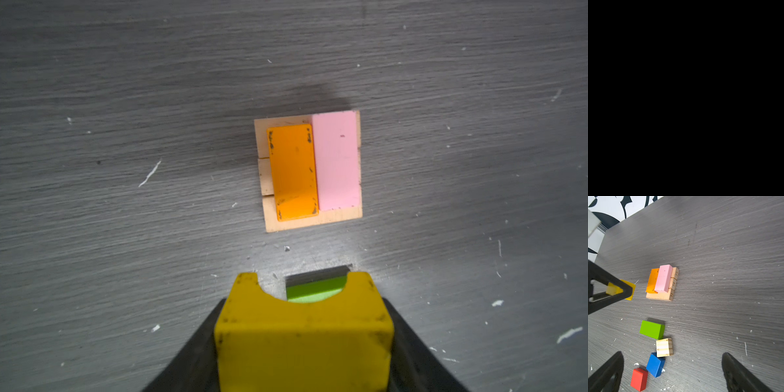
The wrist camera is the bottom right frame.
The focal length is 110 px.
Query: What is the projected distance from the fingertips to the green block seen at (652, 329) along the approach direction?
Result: Roughly 12.4 cm ahead of the tips.
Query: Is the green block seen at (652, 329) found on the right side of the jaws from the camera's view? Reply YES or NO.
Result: NO
